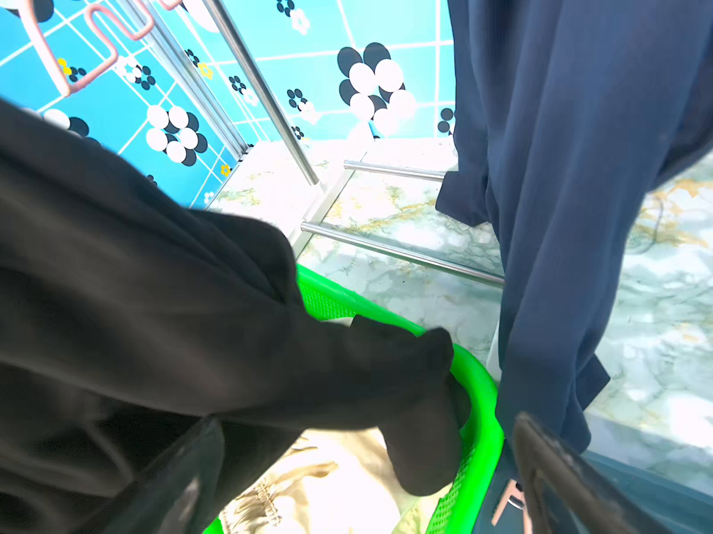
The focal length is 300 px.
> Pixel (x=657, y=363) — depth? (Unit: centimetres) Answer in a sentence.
The z-distance from the camera to pixel (x=657, y=363) is 32.1 centimetres.
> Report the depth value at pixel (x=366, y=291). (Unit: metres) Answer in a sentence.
The range from the camera to pixel (x=366, y=291) is 0.479 metres.
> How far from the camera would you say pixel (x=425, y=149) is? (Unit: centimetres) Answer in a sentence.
Pixel (x=425, y=149) lies at roughly 60.7 centimetres from the camera.
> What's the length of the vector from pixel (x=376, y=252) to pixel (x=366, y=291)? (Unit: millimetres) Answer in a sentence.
Taking depth into account, pixel (x=376, y=252) and pixel (x=366, y=291) are 71 millimetres apart.
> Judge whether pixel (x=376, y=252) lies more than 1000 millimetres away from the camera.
No
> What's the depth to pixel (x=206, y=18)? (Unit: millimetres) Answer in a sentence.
The camera is separated from pixel (x=206, y=18) by 603 millimetres.
